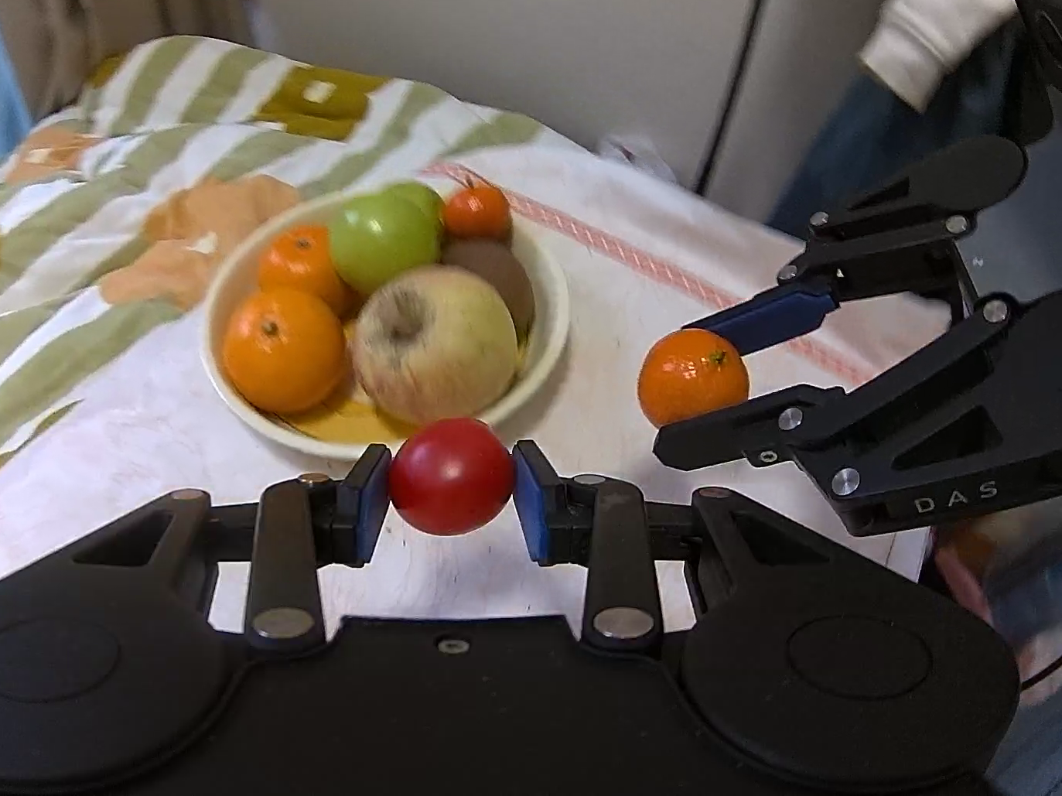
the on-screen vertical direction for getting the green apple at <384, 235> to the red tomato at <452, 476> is down
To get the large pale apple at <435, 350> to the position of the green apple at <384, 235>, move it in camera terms 27 mm to the left, 54 mm up and 45 mm forward.
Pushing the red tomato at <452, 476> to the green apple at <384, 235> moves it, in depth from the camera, farther
